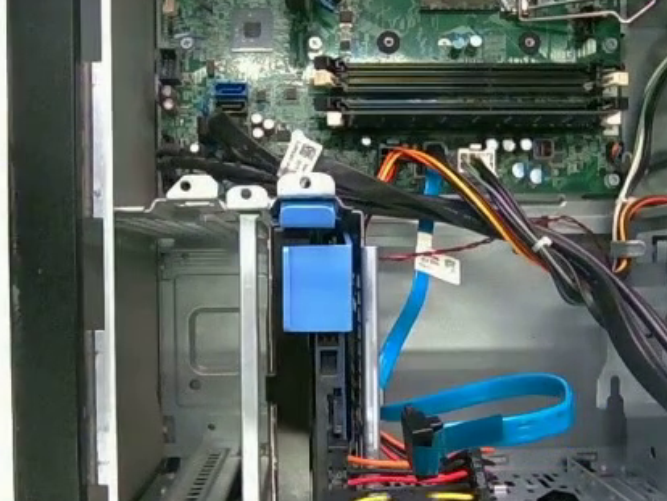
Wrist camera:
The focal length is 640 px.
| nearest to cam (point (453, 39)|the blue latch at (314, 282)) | The blue latch at (314, 282) |
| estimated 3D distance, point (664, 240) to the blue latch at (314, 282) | 7.4 inches |
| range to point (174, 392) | 13.4 inches |
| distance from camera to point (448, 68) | 13.0 inches |
